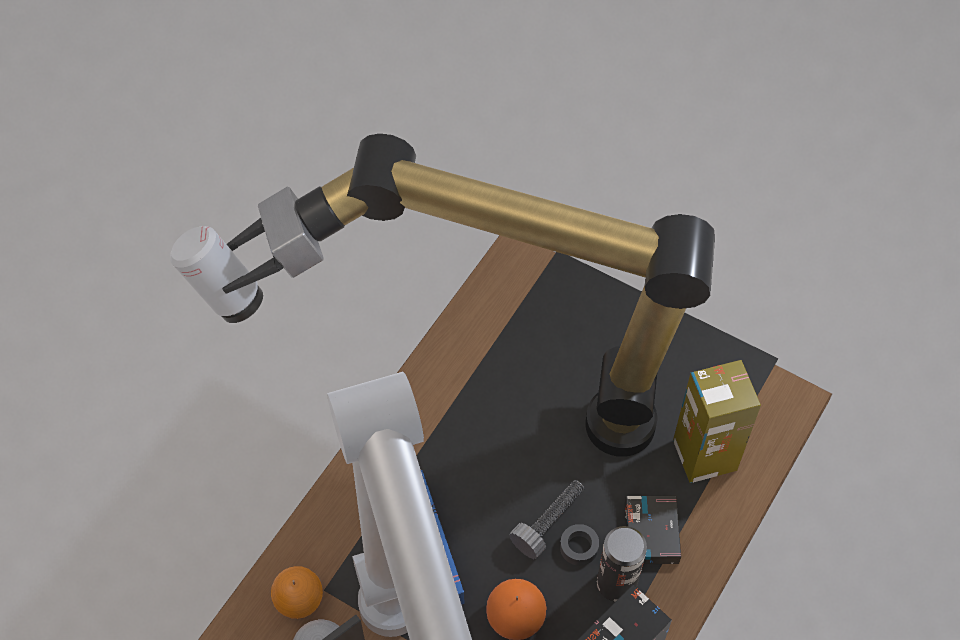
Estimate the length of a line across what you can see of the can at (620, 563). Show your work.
Real size ~ 5.2 cm
Endpoints: (601, 559), (641, 569)
Size in the image = sqrt((641 - 601)**2 + (569 - 559)**2) = 41 px
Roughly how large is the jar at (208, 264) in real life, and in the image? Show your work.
Real size ~ 13.4 cm
Endpoints: (182, 234), (251, 315)
Size in the image = sqrt((251 - 182)**2 + (315 - 234)**2) = 106 px
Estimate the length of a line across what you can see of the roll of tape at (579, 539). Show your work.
Real size ~ 5.5 cm
Endpoints: (579, 524), (579, 565)
Size in the image = 565 - 524 = 41 px
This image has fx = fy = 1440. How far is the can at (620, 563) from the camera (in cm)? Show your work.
Distance from the camera = focal length * real size / size in the image = 1440 * 5.2 / 41 = 182.6 cm
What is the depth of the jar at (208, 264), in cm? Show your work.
Distance from the camera = focal length * real size / size in the image = 1440 * 13.4 / 106 = 182.0 cm
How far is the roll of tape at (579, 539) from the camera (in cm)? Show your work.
Distance from the camera = focal length * real size / size in the image = 1440 * 5.5 / 41 = 193.2 cm
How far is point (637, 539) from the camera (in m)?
1.777
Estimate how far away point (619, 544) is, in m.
1.774
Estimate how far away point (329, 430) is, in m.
3.015
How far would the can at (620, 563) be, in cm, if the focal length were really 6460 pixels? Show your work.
Distance from the camera = focal length * real size / size in the image = 6460 * 5.2 / 41 = 819.3 cm
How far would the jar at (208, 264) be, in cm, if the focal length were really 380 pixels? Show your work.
Distance from the camera = focal length * real size / size in the image = 380 * 13.4 / 106 = 48.0 cm
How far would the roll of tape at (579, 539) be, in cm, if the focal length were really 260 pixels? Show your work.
Distance from the camera = focal length * real size / size in the image = 260 * 5.5 / 41 = 34.9 cm
